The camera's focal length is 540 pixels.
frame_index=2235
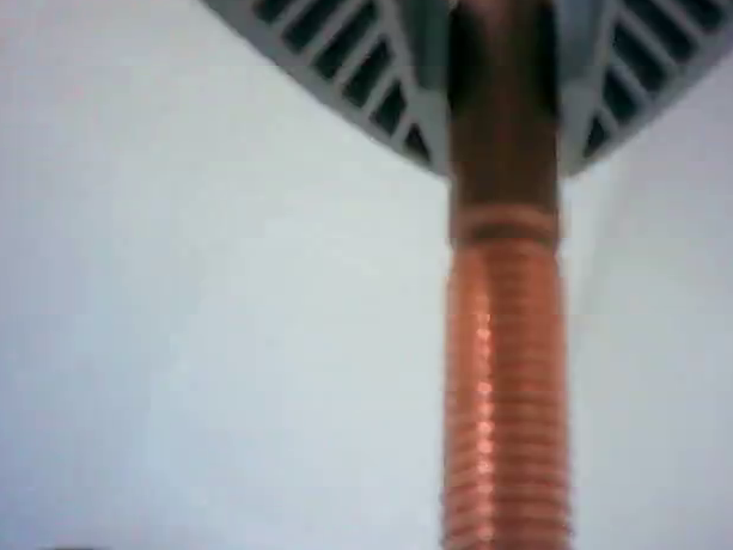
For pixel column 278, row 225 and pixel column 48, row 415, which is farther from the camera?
pixel column 48, row 415

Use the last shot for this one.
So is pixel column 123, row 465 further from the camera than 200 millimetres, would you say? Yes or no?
yes

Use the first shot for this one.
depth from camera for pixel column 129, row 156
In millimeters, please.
191 millimetres

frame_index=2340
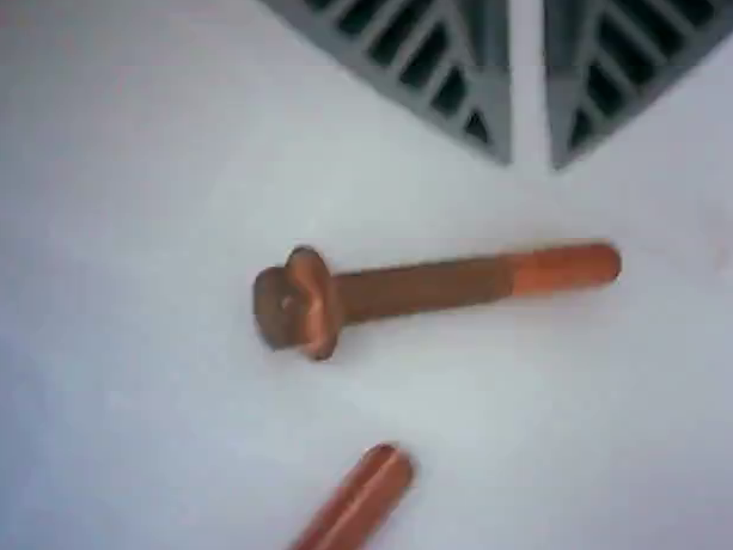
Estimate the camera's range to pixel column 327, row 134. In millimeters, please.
203 millimetres

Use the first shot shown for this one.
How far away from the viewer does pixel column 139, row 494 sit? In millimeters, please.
284 millimetres

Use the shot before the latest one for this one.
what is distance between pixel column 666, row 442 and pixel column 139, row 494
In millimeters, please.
264 millimetres

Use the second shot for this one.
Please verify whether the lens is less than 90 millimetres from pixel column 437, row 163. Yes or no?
no

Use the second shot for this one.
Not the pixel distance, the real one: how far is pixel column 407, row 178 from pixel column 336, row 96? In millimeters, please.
39 millimetres

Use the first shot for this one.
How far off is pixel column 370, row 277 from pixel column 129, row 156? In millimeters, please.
99 millimetres

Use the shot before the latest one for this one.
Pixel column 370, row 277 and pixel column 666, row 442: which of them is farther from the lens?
pixel column 666, row 442

